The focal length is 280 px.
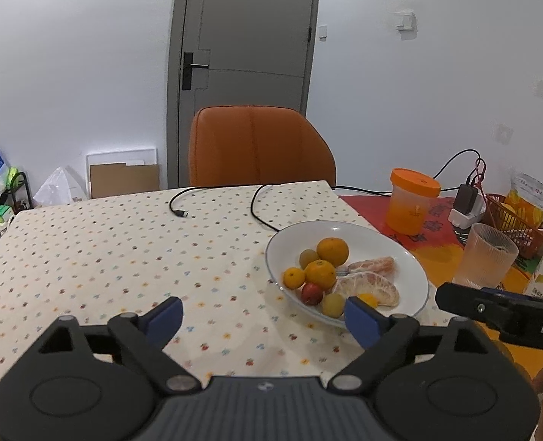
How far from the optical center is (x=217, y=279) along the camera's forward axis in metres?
0.332

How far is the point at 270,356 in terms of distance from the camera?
0.242 metres

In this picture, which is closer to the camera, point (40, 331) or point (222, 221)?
point (40, 331)

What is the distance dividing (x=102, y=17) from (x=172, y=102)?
0.741 meters

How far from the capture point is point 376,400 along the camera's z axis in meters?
0.049

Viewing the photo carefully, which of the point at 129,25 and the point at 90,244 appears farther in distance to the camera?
the point at 129,25

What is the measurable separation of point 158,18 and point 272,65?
76.5 cm

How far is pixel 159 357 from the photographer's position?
67mm

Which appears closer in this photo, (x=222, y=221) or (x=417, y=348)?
(x=417, y=348)

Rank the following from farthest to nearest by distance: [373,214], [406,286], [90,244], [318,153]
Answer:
[318,153] > [373,214] > [90,244] > [406,286]

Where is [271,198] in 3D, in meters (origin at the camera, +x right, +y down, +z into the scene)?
(0.000, -0.044, 0.560)

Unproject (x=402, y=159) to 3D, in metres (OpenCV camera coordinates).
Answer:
(0.544, -0.257, 1.070)

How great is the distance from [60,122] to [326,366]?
6.023ft

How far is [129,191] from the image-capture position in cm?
156.5

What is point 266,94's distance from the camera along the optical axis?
1663 mm

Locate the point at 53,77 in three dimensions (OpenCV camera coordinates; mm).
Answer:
(-1276, -868, 1133)

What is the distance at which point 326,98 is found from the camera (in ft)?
5.086

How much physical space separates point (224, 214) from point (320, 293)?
0.814 ft

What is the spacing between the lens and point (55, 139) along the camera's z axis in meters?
1.306

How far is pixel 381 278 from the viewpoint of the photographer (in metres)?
0.325

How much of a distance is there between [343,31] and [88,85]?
148.2 centimetres

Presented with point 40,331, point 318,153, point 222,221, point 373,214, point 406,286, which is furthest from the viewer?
point 318,153

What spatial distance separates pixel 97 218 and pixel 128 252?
138 millimetres
